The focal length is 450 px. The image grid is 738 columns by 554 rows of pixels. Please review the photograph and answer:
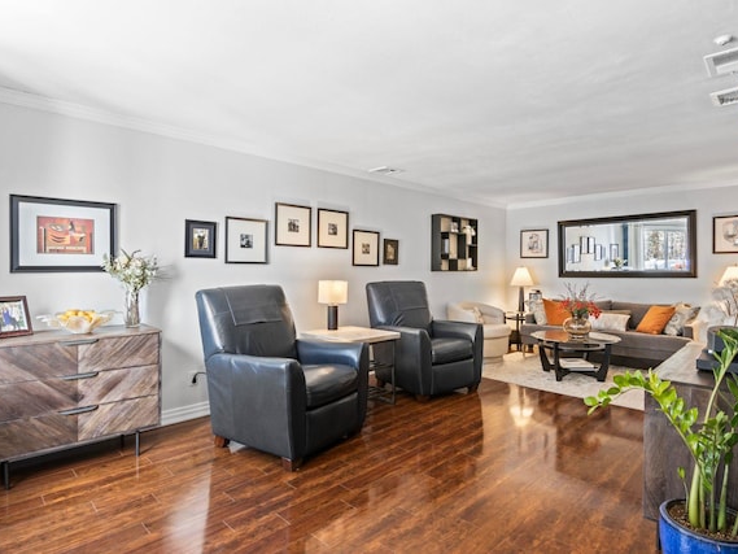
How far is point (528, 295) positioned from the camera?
7177mm

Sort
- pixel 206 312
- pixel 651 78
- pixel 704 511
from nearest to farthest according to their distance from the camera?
pixel 704 511 < pixel 651 78 < pixel 206 312

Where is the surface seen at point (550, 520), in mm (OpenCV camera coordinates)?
(890, 1195, 2192)

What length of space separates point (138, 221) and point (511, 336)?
17.5 ft

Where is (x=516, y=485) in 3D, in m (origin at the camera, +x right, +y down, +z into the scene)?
(0.85, 1.19, 2.56)

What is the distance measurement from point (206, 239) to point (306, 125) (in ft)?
4.19

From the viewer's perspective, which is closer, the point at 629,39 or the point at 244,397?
the point at 629,39

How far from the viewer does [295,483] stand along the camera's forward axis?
2615 millimetres

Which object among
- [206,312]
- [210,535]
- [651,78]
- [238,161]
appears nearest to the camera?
[210,535]

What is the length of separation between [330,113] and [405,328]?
2080mm

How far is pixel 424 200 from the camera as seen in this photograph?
19.5ft

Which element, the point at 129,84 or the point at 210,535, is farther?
the point at 129,84

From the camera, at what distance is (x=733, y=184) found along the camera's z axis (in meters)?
5.34

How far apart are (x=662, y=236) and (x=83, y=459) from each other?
6.67 m

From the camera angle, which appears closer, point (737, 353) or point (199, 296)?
point (737, 353)

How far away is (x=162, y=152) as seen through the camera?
3620mm

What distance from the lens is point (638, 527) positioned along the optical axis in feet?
6.93

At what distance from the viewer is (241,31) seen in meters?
2.17

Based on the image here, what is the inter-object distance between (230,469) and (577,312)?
3.81 m

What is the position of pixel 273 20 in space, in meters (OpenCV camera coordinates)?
(-0.43, -1.16, 2.06)

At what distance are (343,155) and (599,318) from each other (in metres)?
3.94

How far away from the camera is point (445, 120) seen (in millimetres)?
3387

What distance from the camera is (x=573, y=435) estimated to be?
3.32 meters
